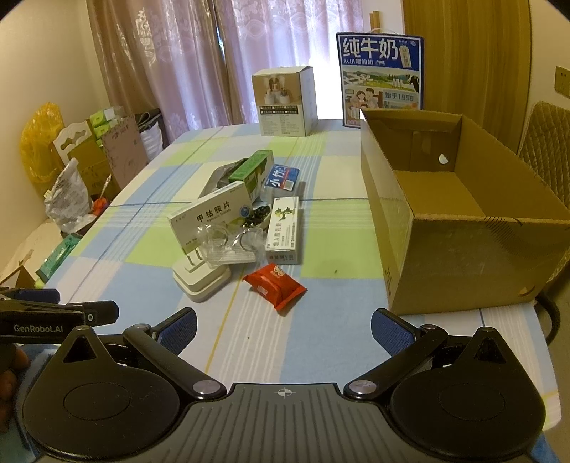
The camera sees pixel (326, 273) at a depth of 32.6 centimetres.
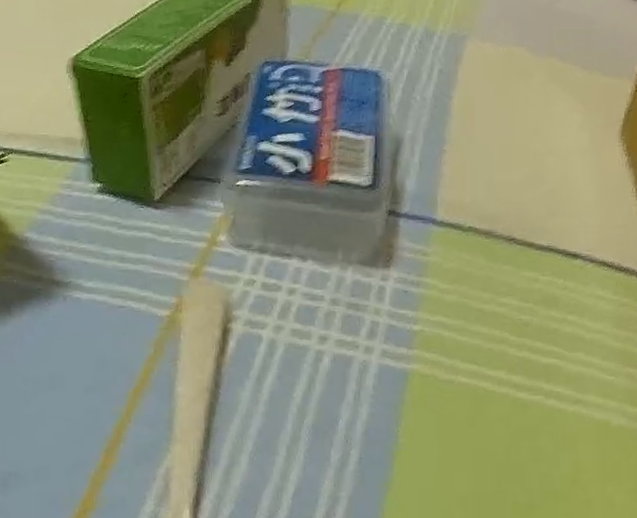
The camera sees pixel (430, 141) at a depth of 31.9 centimetres.
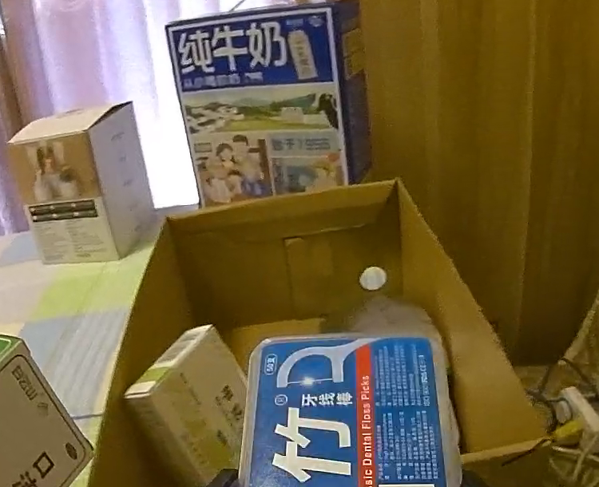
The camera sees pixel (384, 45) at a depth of 82.2 centimetres.
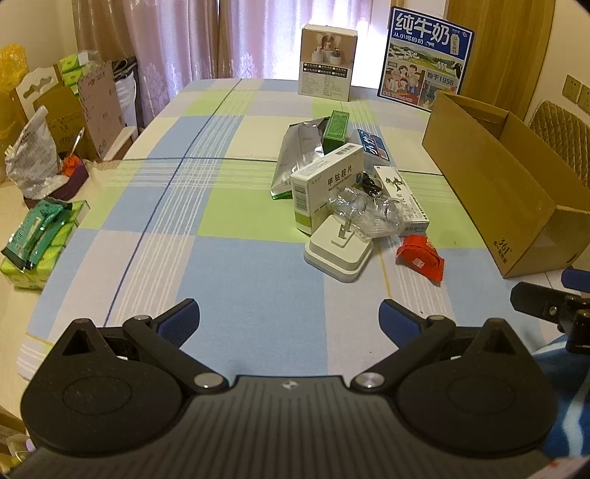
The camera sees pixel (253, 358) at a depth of 22.5 centimetres.
